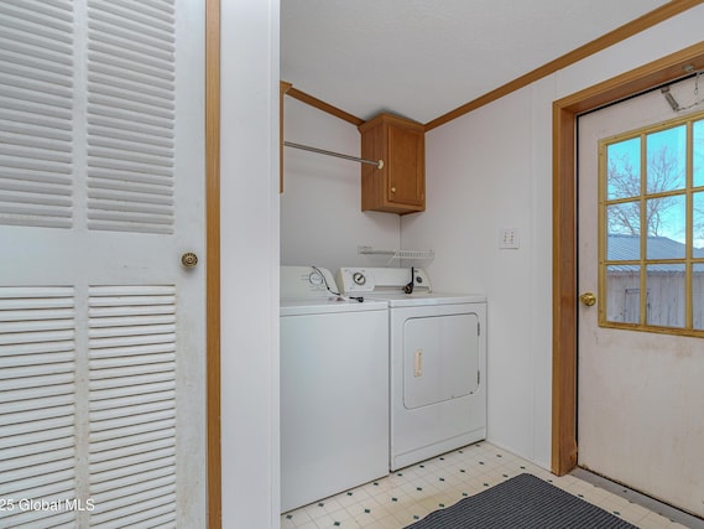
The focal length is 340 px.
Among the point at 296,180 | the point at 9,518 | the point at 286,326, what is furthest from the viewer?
the point at 296,180

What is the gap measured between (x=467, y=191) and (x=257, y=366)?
6.31ft

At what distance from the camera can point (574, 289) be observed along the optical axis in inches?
74.9

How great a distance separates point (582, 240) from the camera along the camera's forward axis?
1906 millimetres

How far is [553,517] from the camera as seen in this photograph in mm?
1506

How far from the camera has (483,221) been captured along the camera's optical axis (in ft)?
7.52

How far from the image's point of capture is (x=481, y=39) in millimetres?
1731

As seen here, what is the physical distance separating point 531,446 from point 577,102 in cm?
197

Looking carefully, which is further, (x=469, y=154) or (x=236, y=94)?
(x=469, y=154)

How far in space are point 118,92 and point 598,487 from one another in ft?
8.66

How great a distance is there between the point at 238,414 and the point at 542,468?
1.80 metres

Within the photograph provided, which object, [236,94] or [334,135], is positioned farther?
[334,135]

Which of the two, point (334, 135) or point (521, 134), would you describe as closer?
point (521, 134)

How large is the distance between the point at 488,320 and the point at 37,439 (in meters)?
2.20

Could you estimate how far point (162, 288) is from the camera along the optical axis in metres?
1.01

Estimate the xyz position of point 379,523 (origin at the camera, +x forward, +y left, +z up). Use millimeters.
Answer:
(1533, -127, -1175)

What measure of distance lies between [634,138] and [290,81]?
2041 mm

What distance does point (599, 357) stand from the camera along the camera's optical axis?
71.9 inches

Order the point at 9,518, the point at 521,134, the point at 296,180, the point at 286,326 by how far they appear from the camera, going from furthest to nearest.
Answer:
the point at 296,180, the point at 521,134, the point at 286,326, the point at 9,518

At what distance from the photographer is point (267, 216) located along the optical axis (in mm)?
1128

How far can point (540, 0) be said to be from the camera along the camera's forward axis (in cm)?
147

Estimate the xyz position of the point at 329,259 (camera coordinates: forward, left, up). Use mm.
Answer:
(2655, 168, 39)

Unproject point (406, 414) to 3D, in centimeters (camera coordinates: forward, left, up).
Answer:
(194, -32, -86)
